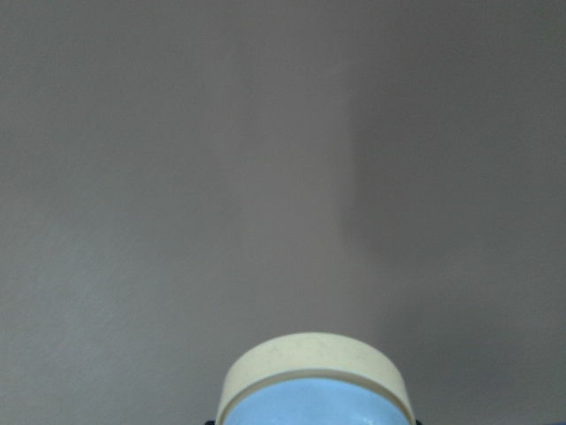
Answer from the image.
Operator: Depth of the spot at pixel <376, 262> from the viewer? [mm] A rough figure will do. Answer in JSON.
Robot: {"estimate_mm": 217}
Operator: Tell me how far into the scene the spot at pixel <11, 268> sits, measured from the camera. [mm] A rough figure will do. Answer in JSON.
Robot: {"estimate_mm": 209}
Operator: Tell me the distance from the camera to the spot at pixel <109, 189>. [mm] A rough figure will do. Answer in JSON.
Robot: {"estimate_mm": 194}
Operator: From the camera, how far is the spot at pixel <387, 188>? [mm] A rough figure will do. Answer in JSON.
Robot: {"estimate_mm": 201}
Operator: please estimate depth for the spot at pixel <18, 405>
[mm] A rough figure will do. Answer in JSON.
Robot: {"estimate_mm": 246}
